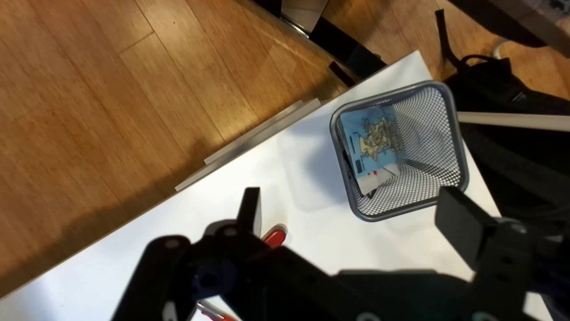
depth order point [430, 195] vs point [473, 246] - farther: point [430, 195]
point [138, 250] observed depth: 37.6 centimeters
point [120, 94] to point [138, 250] dist: 84.3 centimeters
point [17, 181] distance from lens: 108.9 centimeters
